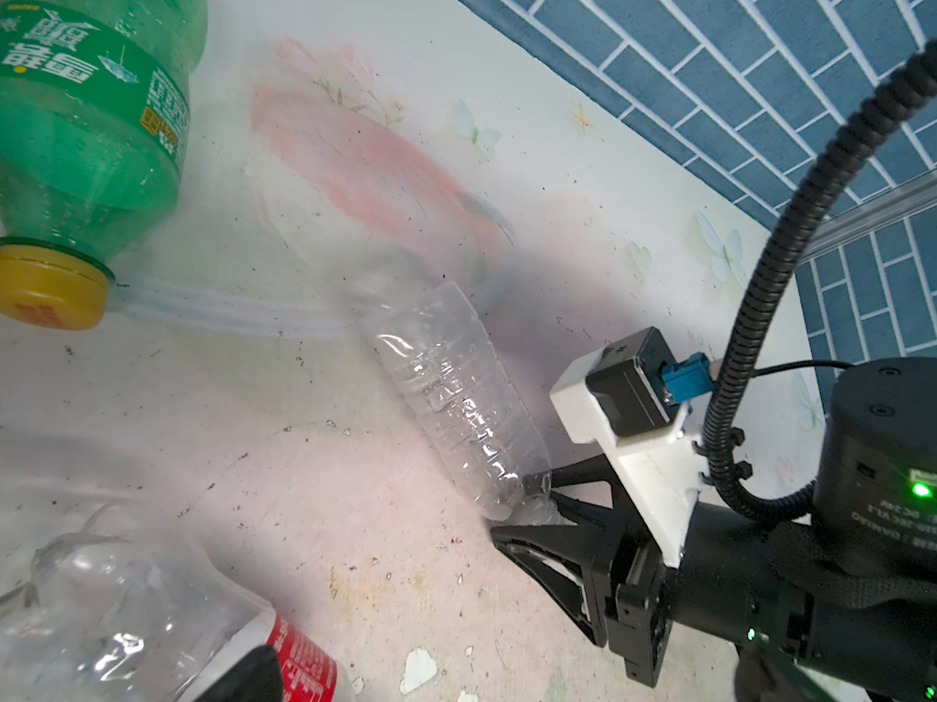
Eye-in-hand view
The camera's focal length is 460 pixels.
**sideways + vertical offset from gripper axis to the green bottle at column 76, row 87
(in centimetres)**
Left by 14.1 cm, up by 10.4 cm

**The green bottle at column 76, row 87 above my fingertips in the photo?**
Yes

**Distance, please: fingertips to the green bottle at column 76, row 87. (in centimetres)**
Approximately 21.4 cm

